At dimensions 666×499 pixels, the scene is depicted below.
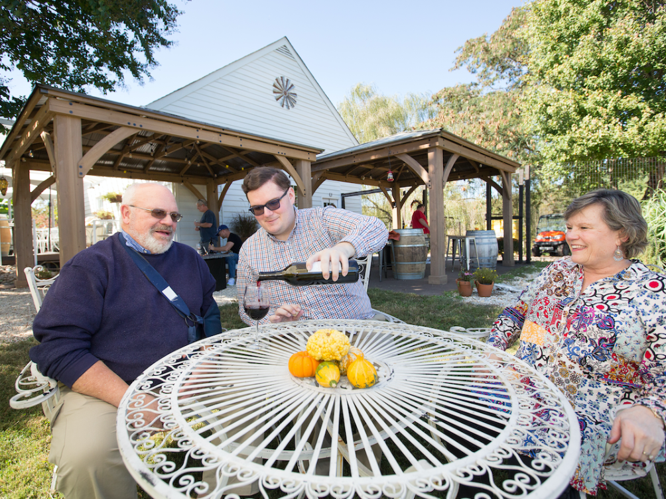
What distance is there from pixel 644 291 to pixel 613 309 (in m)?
0.12

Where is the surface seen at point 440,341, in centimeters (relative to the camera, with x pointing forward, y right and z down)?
(158, 49, 42)

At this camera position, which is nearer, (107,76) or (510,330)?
(510,330)

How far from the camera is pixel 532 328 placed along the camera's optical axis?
1.61 meters

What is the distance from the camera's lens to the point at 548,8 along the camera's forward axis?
1215cm

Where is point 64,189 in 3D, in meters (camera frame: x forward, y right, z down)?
(3.88, -3.05, -0.69)

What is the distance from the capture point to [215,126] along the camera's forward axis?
5.64 m

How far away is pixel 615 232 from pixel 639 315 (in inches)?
14.3

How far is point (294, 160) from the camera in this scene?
23.8 ft

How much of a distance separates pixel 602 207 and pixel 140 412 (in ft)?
6.25

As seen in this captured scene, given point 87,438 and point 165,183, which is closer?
point 87,438

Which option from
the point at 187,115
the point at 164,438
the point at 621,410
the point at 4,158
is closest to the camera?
the point at 164,438

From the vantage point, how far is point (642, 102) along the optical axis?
1092 cm

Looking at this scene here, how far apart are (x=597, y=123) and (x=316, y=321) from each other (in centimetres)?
1357

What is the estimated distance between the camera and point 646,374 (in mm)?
1261

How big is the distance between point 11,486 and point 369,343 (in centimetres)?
184

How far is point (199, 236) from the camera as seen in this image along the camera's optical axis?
897cm

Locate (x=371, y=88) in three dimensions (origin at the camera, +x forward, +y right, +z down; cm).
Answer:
(1887, 206, -877)

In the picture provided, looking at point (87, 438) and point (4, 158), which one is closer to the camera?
point (87, 438)

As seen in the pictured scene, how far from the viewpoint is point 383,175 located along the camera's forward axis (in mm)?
11602

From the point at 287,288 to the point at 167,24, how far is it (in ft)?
29.5

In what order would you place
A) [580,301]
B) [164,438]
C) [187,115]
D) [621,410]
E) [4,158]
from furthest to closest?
[187,115], [4,158], [580,301], [621,410], [164,438]

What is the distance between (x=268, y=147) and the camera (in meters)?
6.37
